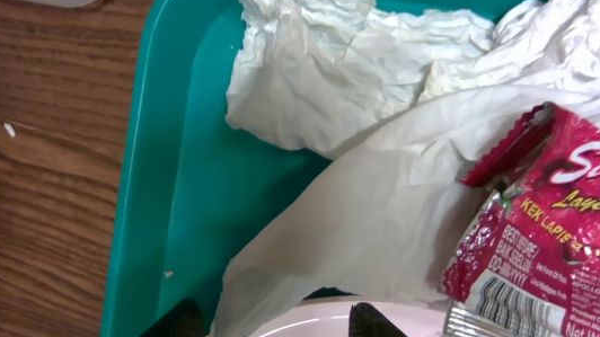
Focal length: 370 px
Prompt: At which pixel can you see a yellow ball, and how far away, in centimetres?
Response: Not in this picture.

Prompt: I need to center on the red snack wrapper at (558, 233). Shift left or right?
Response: Right.

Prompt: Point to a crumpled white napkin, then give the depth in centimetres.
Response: (367, 111), 11 centimetres

